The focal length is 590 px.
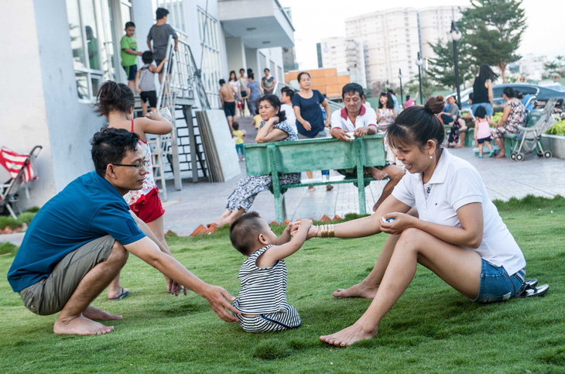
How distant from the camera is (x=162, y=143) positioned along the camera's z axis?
14477 mm

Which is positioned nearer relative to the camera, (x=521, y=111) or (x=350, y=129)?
(x=350, y=129)

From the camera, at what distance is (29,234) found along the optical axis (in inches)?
139

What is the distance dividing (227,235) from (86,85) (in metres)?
6.24

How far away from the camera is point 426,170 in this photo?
3.24 metres

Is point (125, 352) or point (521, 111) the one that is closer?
point (125, 352)

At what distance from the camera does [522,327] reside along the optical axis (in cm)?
291

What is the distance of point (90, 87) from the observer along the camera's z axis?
40.3 feet

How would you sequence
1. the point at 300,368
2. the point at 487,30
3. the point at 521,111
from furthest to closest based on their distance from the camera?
the point at 487,30 → the point at 521,111 → the point at 300,368

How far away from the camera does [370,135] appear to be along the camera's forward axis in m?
7.48

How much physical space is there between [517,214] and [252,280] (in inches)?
196

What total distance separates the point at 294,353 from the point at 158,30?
1182 cm

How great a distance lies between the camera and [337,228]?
358cm

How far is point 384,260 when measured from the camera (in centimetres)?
373

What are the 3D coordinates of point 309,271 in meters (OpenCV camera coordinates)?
(0.23, 0.72, 5.05)

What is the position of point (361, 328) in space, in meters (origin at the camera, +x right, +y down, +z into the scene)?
(0.40, 0.72, 3.02)

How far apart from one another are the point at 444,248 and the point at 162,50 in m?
11.7

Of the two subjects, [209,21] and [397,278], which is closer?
[397,278]

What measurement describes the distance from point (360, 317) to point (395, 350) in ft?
1.54

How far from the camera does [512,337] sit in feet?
9.25

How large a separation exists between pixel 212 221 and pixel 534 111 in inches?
387

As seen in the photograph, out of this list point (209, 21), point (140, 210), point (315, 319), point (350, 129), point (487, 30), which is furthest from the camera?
point (487, 30)

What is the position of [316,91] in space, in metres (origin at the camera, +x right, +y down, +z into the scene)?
(0.63, -1.74, 10.87)
